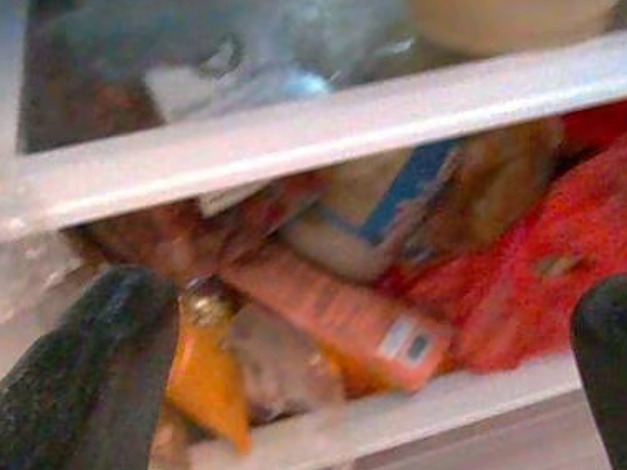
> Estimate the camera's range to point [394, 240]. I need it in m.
0.406 metres
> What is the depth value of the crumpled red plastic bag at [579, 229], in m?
0.378 metres
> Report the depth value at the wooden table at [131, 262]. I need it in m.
not in frame
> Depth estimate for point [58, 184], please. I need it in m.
0.208 metres
